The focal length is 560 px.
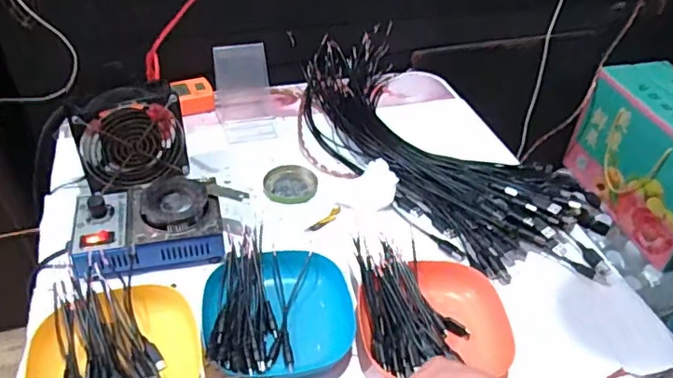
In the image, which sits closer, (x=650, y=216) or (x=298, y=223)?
(x=298, y=223)

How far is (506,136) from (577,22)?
0.792 feet

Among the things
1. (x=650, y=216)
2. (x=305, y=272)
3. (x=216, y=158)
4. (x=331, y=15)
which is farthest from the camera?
(x=650, y=216)

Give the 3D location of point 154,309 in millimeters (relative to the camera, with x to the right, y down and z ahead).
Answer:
(-175, 116, 534)

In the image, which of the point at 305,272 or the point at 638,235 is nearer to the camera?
the point at 305,272

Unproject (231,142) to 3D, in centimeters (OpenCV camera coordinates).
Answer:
(-14.4, -6.3, 76.5)

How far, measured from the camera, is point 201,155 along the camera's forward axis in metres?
0.741

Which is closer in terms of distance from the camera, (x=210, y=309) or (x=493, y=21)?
(x=210, y=309)

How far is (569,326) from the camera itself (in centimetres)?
56.5

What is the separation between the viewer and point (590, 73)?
41.47 inches

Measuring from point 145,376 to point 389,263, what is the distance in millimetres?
246

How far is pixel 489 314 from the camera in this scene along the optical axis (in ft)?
1.755

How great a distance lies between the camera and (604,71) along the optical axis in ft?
3.475

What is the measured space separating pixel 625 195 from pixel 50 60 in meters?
0.999

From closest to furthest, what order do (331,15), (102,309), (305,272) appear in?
(102,309) < (305,272) < (331,15)

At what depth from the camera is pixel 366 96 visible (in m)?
0.865

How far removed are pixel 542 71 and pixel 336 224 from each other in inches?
23.31

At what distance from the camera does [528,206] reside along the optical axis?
2.105 ft

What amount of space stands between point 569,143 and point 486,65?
1.013 ft

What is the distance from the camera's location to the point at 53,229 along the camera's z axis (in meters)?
0.626

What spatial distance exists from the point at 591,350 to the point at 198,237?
1.333 ft

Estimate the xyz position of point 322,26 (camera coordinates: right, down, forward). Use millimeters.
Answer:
(-22, -249, 854)

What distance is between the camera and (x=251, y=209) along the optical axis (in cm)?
66.6
